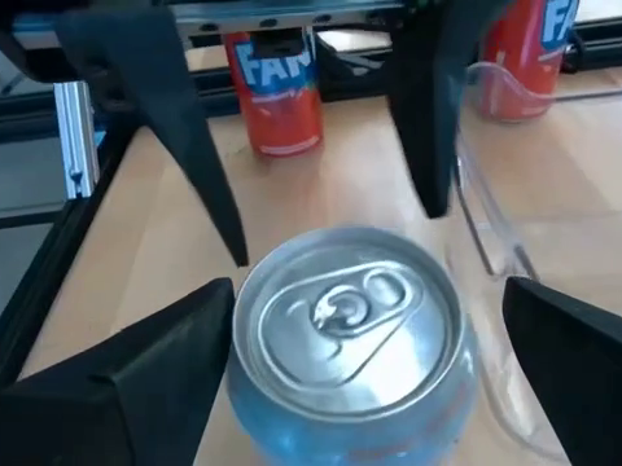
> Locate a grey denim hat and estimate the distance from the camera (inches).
I don't see any grey denim hat in this image.
> Give me the range from the camera to point (184, 348). Use inches. Round it. Tell me briefly.
It's roughly 3 inches from the lens.
> Does the photo show a can?
yes
